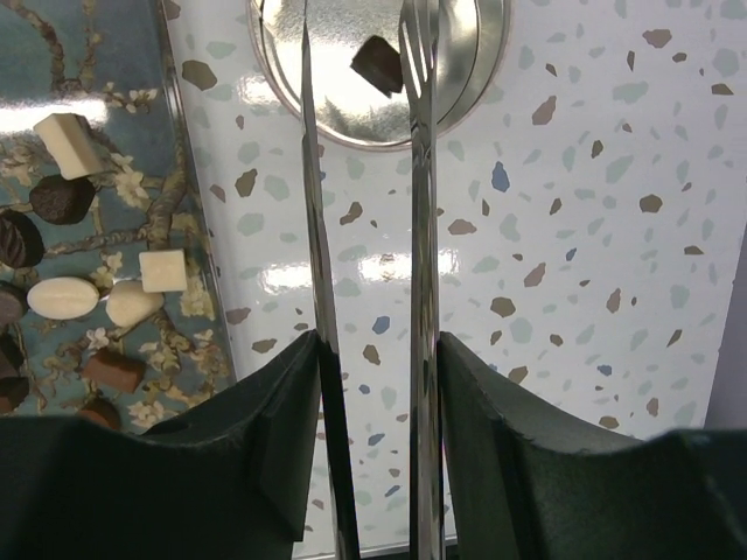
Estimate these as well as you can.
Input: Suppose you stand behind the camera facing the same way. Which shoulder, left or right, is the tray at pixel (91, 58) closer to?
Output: Left
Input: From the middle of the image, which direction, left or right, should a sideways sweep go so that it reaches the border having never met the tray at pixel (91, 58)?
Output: Right
